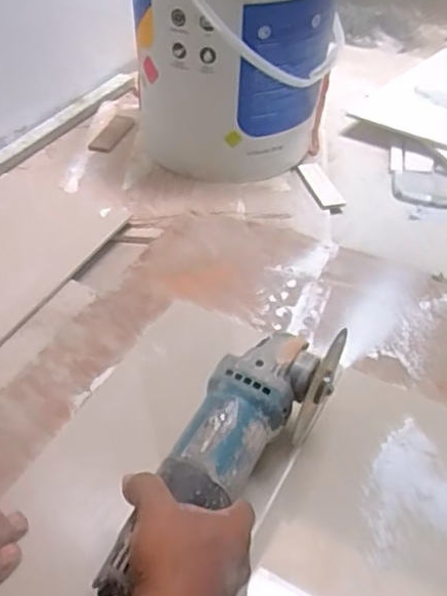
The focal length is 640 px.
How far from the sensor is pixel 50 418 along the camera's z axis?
594 millimetres

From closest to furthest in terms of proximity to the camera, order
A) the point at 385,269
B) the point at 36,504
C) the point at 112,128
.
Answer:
the point at 36,504 < the point at 385,269 < the point at 112,128

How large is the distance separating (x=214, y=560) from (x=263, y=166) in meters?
0.611

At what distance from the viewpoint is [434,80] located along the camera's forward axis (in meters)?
1.108

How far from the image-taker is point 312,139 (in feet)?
3.213

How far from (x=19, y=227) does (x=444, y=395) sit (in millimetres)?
550

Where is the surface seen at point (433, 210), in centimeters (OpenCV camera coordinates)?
(27.6, -11.8, 89.6)

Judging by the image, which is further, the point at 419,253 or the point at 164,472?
the point at 419,253

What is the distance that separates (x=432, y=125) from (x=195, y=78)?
1.299ft

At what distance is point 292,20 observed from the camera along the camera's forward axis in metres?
0.765

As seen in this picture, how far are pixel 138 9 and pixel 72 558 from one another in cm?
64.9

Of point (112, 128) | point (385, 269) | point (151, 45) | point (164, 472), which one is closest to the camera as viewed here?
point (164, 472)

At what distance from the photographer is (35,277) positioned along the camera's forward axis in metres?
0.753

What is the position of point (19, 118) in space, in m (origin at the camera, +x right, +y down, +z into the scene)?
(-0.331, -0.293, 1.004)

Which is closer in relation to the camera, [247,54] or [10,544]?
[10,544]

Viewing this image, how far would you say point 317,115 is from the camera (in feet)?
3.157

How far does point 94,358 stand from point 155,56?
0.416 m

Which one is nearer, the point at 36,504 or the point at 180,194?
the point at 36,504

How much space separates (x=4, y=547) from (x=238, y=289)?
35.8cm

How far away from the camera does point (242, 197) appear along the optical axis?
88.7cm

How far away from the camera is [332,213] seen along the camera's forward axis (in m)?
0.888

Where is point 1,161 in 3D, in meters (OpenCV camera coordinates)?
(-0.345, -0.213, 0.959)

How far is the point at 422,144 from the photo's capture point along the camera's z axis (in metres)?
0.974
